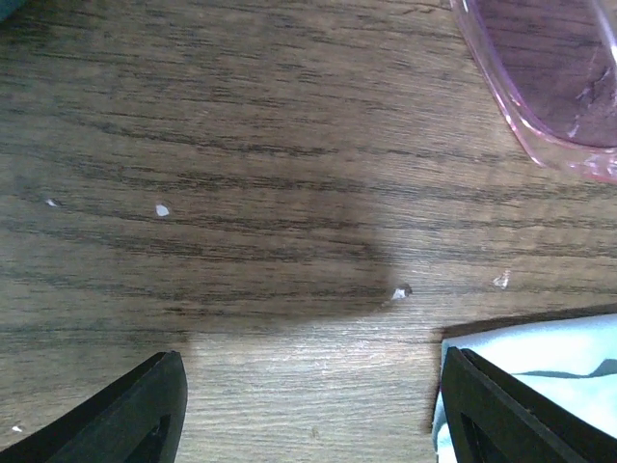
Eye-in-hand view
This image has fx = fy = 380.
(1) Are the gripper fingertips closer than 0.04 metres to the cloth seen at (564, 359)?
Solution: No.
